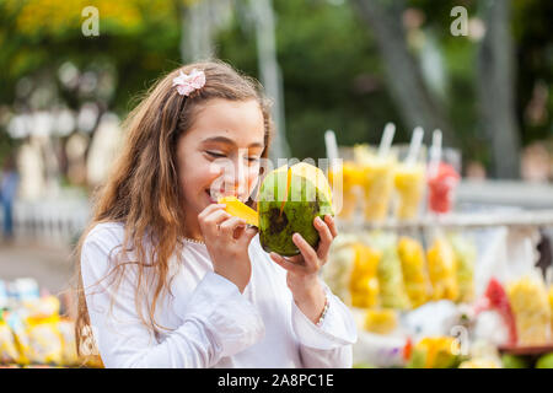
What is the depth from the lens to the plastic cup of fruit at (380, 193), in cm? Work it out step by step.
Opposite edges: (378, 157), (378, 221)
True span across the view: about 35.4 cm
Apparent span = 221 - 157 = 64 px
Focal length: about 710 px
Depth = focal length * true span / apparent span = 710 * 35.4 / 64 = 392.7 cm
